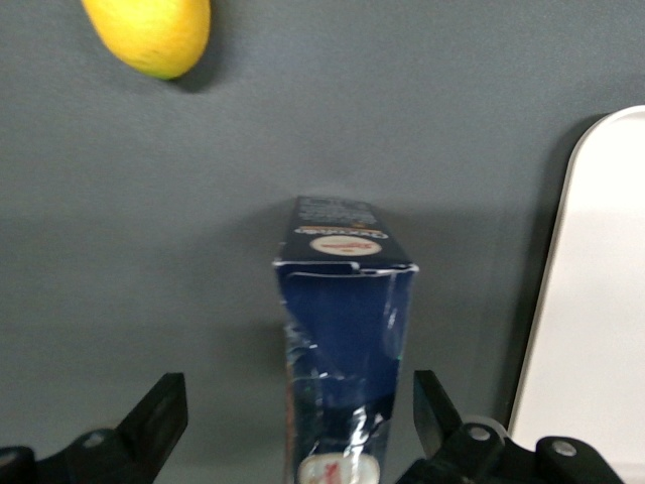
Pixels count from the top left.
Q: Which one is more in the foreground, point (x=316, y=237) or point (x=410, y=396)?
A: Point (x=316, y=237).
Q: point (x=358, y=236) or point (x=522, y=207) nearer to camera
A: Point (x=358, y=236).
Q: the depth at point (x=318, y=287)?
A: 10.5 centimetres.
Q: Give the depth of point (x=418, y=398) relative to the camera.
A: 13.5 centimetres.
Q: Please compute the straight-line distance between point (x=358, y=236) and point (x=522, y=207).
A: 14.5 centimetres.
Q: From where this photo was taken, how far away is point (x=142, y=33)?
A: 15.0 centimetres.
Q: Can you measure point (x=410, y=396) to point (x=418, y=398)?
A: 13.2 centimetres.
